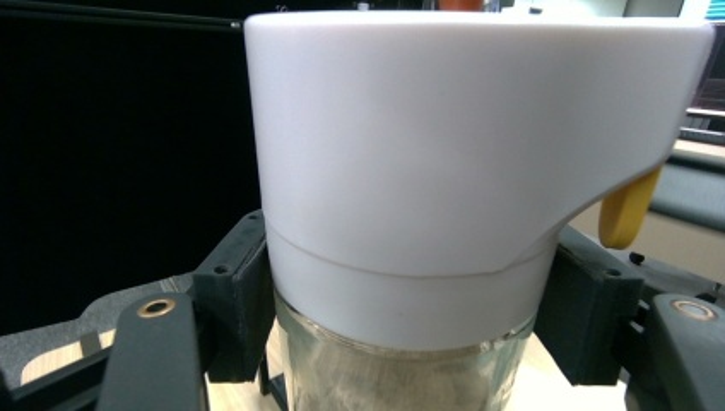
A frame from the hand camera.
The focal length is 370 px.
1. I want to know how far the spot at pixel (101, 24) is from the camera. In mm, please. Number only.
975
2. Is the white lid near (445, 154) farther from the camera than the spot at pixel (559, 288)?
Nope
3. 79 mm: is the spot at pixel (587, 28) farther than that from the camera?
Nope
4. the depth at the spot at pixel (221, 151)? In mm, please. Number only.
1252
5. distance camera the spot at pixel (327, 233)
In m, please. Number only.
0.061
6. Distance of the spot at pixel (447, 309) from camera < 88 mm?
Yep
